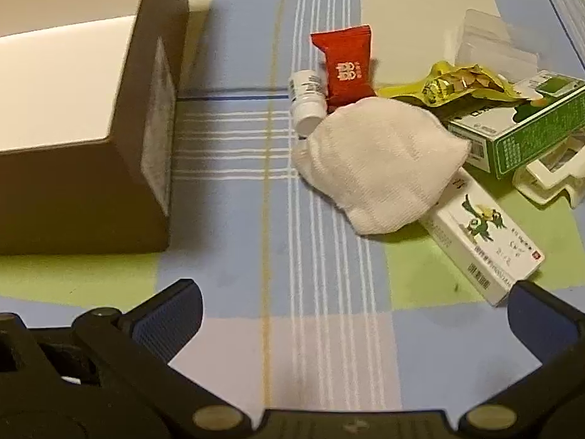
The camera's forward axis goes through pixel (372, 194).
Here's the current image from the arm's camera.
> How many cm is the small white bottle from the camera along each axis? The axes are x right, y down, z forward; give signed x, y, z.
(-3.3, -4.4, 32.7)
